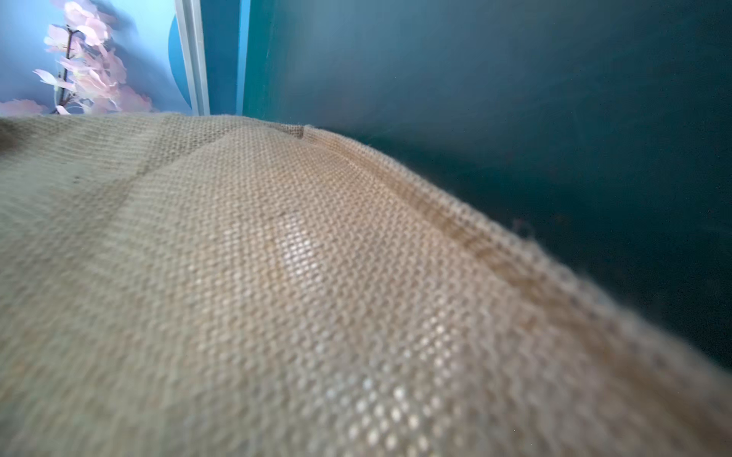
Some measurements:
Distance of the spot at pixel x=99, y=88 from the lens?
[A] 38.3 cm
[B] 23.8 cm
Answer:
[A] 38.3 cm
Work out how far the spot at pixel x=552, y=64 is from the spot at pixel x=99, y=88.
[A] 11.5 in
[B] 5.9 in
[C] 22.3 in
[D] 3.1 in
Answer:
[C] 22.3 in
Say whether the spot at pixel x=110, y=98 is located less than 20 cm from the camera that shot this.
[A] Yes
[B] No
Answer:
[B] No
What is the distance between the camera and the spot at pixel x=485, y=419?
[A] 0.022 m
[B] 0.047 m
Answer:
[B] 0.047 m
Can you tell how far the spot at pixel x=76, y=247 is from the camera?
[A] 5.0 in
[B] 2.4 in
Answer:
[B] 2.4 in
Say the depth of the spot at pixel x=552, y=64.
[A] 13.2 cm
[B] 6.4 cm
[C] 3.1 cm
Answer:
[B] 6.4 cm
